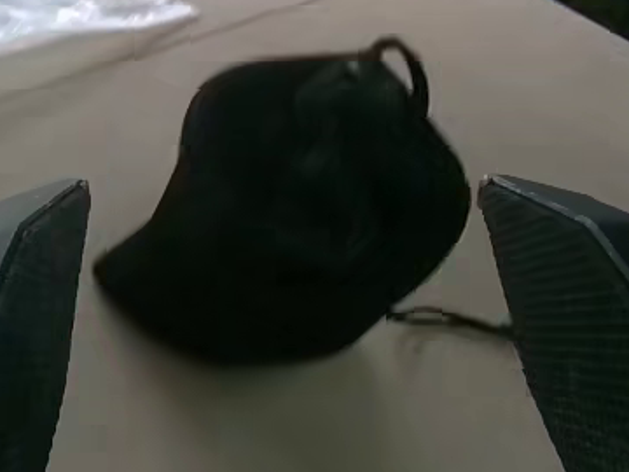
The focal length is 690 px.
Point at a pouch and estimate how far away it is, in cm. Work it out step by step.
Position in the image: (296, 205)
Opposite edges: (182, 133), (427, 278)
Size in the image = √((427 − 182)² + (278 − 133)²) = 285 px
Actual size ≈ 8.5 cm
Depth = focal length × actual size / size in the image = 690 × 8.5 / 285 = 20.6 cm
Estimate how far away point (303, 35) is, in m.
0.408
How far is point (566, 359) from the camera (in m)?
0.079
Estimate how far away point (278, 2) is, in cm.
43.3
